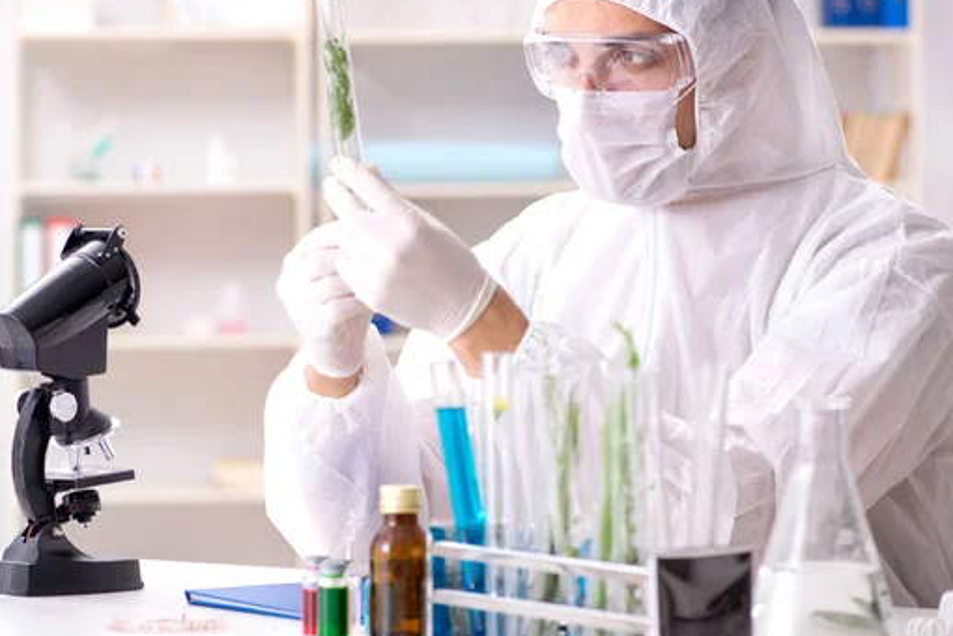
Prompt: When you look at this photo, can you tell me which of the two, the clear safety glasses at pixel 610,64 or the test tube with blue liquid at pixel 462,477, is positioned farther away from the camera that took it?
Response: clear safety glasses

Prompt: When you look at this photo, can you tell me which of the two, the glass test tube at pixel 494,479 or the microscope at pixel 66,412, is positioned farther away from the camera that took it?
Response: microscope

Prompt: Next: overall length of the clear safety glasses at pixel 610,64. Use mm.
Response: 148

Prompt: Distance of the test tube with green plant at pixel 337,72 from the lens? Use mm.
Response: 1625

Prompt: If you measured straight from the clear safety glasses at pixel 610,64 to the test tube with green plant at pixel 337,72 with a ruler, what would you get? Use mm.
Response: 426

